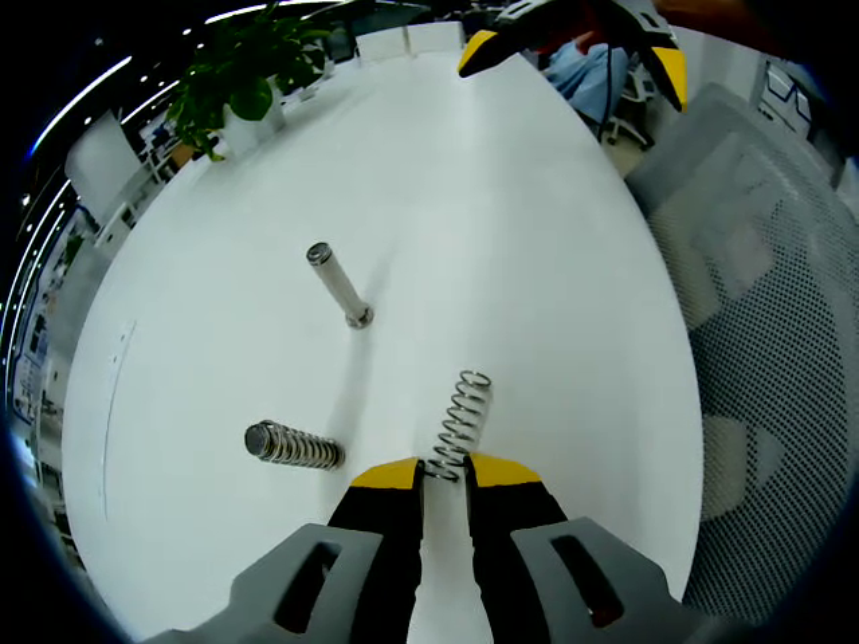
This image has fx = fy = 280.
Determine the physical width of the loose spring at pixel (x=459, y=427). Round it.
roughly 2 centimeters
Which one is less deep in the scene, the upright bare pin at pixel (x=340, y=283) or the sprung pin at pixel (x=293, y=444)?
the sprung pin
